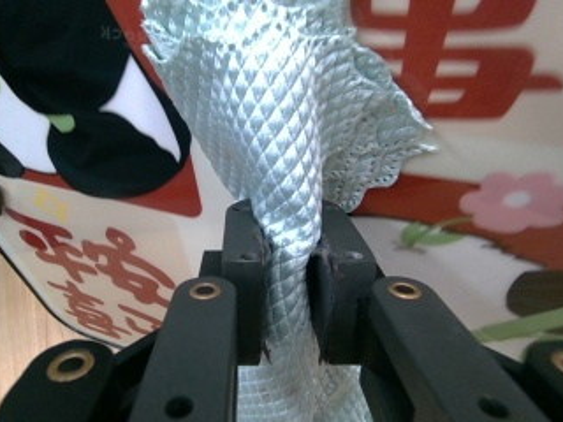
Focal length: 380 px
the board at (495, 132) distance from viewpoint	8 cm
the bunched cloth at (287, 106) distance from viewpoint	7 cm
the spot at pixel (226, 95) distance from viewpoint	7 cm
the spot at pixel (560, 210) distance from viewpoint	9 cm
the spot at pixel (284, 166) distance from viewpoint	8 cm
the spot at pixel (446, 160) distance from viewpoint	8 cm
